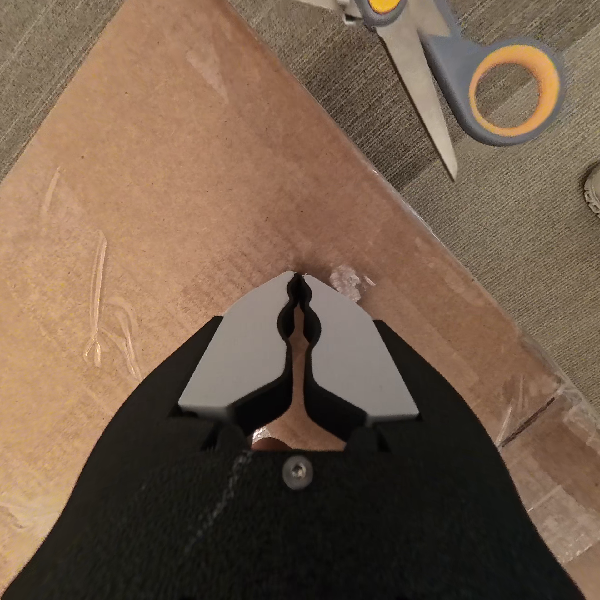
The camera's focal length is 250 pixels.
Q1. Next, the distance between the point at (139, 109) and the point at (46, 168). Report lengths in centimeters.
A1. Around 6.7 centimeters, point to point.

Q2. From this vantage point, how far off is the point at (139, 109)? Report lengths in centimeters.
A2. Roughly 13.8 centimeters from the viewpoint.

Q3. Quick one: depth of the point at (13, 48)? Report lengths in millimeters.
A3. Looks like 505 millimeters.

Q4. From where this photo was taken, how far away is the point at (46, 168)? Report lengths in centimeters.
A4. That's 14.8 centimeters.

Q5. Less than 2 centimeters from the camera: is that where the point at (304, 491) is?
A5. no

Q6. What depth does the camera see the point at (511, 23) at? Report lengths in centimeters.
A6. Depth: 43.6 centimeters.

